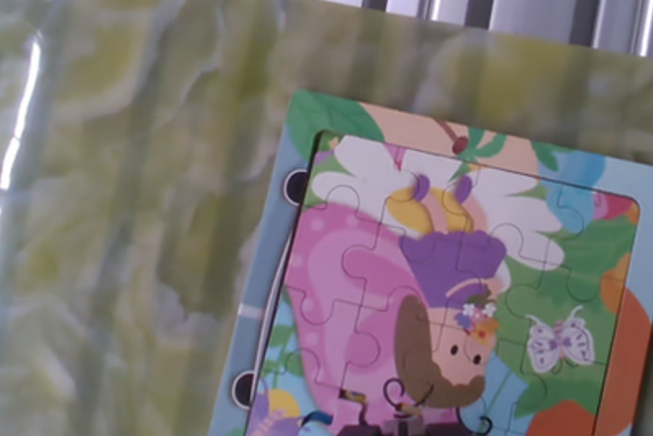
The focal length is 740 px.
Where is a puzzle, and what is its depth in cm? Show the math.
Location: (472, 253)
Endpoints: (272, 282), (643, 362)
Size in pixels = √((643 − 272)² + (362 − 282)²) = 380 px
True size ≈ 13.9 cm
Distance from the camera = focal length × true size ÷ size in pixels = 740 × 13.9 ÷ 380 = 27.1 cm
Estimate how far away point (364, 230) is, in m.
0.274
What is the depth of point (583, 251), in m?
0.271
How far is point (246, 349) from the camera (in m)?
0.273
